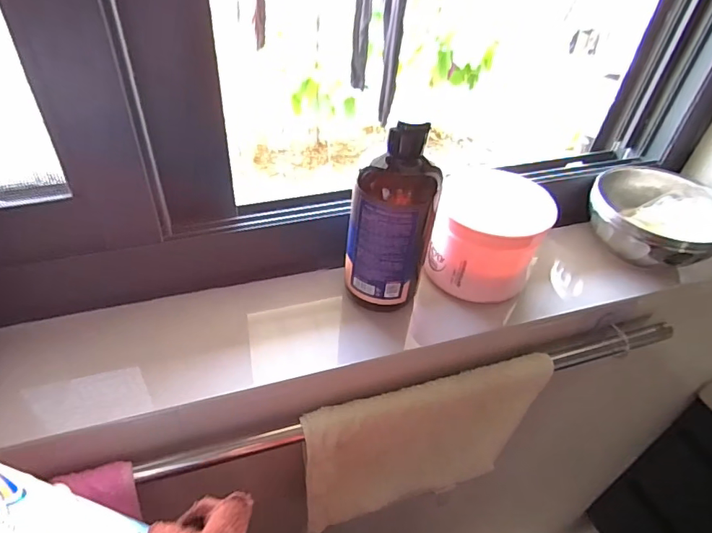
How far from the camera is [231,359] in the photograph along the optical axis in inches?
25.10

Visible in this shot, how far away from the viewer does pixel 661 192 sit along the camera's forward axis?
572 millimetres

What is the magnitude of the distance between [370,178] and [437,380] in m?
0.19

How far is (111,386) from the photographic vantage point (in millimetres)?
487

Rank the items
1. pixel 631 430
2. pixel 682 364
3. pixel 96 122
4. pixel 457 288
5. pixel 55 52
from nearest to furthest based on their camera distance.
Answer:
pixel 55 52, pixel 96 122, pixel 457 288, pixel 682 364, pixel 631 430

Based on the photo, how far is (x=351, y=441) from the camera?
1.362ft

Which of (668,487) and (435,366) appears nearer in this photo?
(435,366)

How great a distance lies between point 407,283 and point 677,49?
405 millimetres

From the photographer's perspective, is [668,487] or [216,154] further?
[668,487]

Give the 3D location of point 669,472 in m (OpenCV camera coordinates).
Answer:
(0.555, 0.371, 0.871)

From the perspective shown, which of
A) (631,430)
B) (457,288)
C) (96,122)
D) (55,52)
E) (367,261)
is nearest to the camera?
(55,52)

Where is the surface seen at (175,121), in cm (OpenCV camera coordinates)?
(-15.4, -12.1, 42.1)

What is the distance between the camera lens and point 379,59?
2713 millimetres

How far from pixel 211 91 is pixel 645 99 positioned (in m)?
0.49

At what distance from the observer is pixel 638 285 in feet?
1.66

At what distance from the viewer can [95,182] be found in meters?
0.37

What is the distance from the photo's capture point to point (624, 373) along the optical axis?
0.89 meters

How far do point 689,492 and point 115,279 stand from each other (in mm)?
968

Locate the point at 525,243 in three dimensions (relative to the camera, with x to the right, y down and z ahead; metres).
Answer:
(0.148, -0.018, 0.445)

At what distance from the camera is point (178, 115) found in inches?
16.49

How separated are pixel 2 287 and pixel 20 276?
0.02 meters

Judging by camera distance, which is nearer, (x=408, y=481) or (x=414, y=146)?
(x=414, y=146)

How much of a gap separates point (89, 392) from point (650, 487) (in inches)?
38.37
